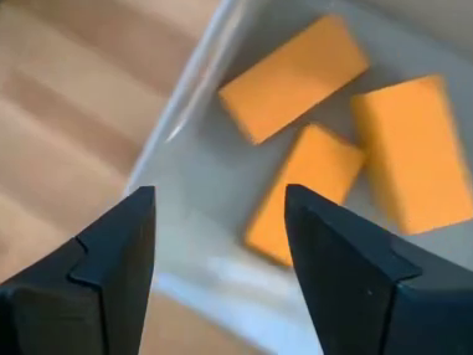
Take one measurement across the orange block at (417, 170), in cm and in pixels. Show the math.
Real size ≈ 6.1 cm
Endpoints: (394, 86), (434, 227)
Apparent size = √((434 - 394)² + (227 - 86)²) = 147 px
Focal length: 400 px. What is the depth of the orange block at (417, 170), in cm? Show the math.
Distance from the camera = focal length · real size / apparent size = 400 · 6.1 / 147 = 16.6 cm
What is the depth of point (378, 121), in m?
0.166
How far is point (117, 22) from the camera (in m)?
0.207
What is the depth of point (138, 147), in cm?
21.0
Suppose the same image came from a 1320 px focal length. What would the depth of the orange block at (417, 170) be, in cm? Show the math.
Distance from the camera = focal length · real size / apparent size = 1320 · 6.1 / 147 = 54.8 cm
